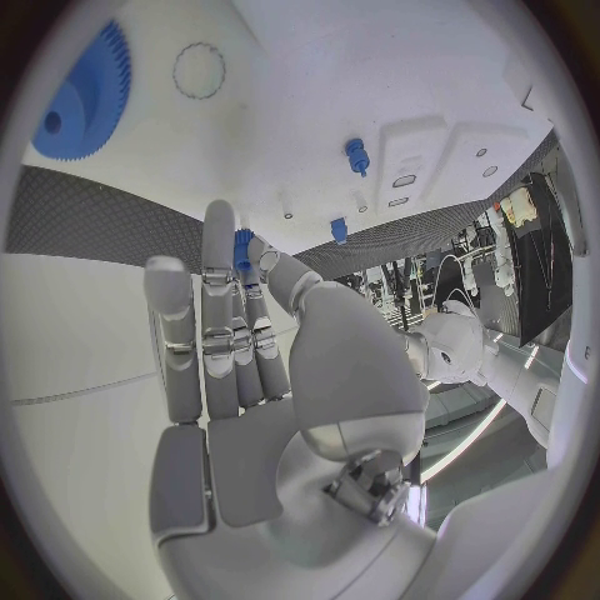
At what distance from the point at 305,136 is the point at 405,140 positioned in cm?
7.4

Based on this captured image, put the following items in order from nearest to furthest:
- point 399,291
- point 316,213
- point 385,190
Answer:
point 385,190 < point 316,213 < point 399,291

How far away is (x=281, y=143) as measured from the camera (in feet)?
0.296

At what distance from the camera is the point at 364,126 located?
8.3 centimetres

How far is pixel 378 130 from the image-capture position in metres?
0.085

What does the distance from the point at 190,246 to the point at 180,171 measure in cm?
11.5

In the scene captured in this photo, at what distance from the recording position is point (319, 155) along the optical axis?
0.105 meters

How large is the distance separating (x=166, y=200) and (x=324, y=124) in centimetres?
12.3

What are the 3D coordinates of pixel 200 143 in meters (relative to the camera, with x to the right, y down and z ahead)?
(-0.055, -0.074, 0.073)

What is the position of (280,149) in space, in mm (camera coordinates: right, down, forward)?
(-9, -81, 95)

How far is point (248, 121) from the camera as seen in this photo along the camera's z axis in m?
0.071

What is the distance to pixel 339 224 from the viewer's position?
0.648 feet

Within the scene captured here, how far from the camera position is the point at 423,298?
11.472 ft

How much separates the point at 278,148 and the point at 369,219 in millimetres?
165

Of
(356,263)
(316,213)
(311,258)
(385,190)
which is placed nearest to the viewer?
(385,190)

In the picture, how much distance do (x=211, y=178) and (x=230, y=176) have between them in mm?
14

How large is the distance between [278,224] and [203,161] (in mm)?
109

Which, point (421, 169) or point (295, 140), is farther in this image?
point (421, 169)

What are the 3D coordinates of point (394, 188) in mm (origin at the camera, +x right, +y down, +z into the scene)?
(102, -91, 138)

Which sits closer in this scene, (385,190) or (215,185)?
(215,185)

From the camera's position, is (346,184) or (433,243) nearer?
(346,184)

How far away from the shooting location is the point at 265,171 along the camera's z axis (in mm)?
111

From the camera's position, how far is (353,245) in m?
0.316
